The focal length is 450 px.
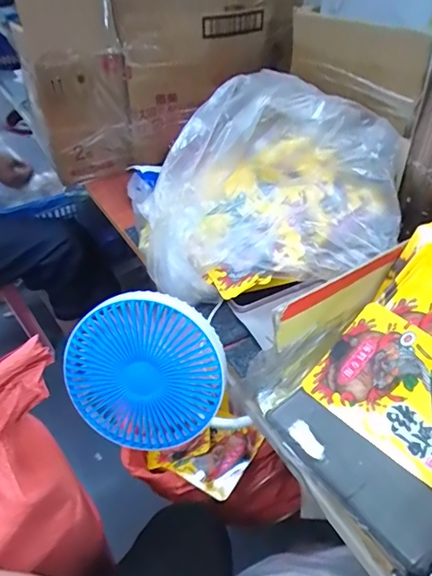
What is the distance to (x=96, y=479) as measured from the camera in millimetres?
1122

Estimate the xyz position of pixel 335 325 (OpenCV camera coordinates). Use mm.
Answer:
(136, 42, 508)

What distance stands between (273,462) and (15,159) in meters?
0.894

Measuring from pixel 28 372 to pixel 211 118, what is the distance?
13.30 inches

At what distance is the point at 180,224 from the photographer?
1.724 ft

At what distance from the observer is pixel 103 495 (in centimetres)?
112.0

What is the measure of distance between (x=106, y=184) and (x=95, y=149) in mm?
67

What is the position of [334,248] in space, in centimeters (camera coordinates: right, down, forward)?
(14.6, -4.9, 55.0)

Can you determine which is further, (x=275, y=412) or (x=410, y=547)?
(x=275, y=412)

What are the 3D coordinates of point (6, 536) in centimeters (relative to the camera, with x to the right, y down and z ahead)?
(-17.4, 20.6, 37.1)

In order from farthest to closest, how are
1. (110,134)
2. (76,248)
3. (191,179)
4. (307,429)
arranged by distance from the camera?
1. (76,248)
2. (110,134)
3. (191,179)
4. (307,429)

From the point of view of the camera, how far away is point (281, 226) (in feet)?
1.838

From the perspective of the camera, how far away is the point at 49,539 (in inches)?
17.47

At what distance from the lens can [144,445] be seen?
1.553ft

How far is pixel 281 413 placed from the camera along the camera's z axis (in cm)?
43.9

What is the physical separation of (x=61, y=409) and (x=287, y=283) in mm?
764

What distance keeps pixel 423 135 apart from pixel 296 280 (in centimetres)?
23.1

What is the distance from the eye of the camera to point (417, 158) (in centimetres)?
55.3

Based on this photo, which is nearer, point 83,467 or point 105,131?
point 105,131

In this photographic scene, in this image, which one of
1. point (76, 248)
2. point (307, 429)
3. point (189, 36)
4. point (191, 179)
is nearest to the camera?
point (307, 429)

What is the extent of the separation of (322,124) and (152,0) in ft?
1.247

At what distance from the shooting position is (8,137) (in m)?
1.083

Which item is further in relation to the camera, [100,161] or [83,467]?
[83,467]
